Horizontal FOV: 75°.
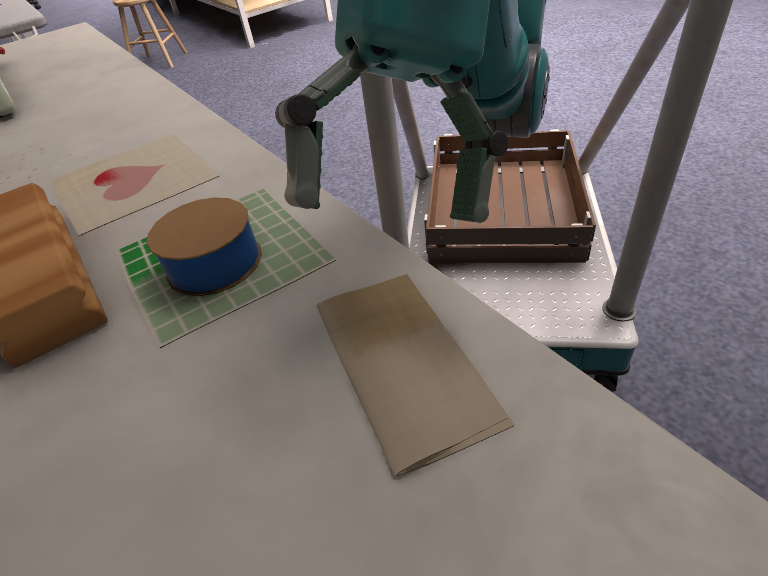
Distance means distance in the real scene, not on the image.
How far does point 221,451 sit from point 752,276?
1768mm

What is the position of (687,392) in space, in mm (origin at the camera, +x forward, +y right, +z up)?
(1288, 782, -269)

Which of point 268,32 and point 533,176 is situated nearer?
point 533,176

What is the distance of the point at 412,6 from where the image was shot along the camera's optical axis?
246 mm

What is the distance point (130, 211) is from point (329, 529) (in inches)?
15.55

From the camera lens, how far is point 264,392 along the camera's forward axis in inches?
12.77

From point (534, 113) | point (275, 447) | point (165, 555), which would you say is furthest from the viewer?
point (534, 113)

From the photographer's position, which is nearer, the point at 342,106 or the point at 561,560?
the point at 561,560

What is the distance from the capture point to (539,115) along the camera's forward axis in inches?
23.60

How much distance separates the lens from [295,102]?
0.24 metres

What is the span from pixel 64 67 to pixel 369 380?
3.068 feet

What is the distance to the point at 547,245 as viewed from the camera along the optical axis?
1378 mm

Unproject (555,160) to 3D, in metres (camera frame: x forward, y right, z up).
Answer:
(1.688, 0.579, 0.430)

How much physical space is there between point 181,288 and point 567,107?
2540 mm

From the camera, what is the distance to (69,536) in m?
0.27

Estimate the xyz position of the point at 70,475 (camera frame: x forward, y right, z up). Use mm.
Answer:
(297, -186, -111)

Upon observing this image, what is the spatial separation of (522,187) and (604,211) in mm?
452

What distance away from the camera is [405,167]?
89.29 inches

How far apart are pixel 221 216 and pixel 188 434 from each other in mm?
179

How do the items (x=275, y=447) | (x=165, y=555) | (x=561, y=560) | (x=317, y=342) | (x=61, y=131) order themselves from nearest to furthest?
(x=561, y=560)
(x=165, y=555)
(x=275, y=447)
(x=317, y=342)
(x=61, y=131)

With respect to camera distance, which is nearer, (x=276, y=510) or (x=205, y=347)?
(x=276, y=510)

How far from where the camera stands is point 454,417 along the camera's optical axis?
293mm

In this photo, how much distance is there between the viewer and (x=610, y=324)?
46.17 inches
